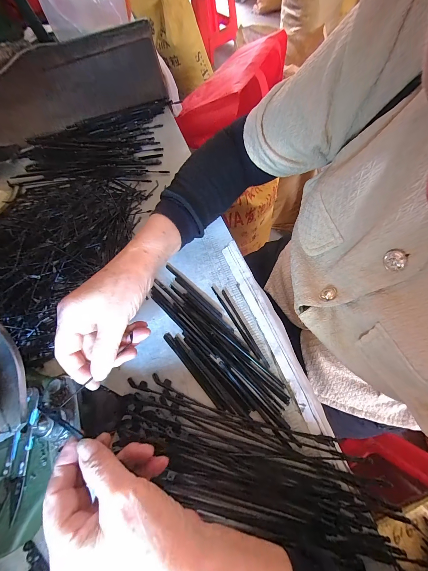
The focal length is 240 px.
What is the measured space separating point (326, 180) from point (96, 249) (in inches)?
11.51

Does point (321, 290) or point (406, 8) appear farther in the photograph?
point (321, 290)

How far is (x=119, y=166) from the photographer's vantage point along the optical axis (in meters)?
0.39

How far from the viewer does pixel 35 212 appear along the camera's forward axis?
13.85 inches

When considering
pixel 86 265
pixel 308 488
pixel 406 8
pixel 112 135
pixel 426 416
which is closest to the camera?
pixel 406 8

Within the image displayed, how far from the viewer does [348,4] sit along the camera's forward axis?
4.952 ft

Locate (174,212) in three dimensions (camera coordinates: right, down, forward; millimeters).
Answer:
(-44, -83, 269)

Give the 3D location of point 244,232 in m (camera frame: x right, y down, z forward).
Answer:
(0.092, -0.161, 0.712)

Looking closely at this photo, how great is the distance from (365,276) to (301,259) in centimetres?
8.3

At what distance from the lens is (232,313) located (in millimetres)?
287

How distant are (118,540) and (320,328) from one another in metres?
0.22

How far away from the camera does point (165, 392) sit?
0.26 metres

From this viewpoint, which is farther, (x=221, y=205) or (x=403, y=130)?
(x=221, y=205)

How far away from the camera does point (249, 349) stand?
269 mm

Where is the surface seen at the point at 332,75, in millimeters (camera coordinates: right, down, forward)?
(98, -174, 186)

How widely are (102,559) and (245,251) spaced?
2.441 feet

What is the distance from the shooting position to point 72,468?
0.637 feet

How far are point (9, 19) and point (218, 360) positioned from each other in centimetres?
80.9

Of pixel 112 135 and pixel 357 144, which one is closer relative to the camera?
pixel 357 144

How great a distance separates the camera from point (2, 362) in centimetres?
19.3

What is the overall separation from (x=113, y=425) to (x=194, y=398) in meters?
0.09

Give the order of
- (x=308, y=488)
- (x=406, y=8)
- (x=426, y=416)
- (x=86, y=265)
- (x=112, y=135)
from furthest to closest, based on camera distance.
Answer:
(x=112, y=135) → (x=86, y=265) → (x=308, y=488) → (x=426, y=416) → (x=406, y=8)

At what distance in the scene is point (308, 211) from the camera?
255 millimetres
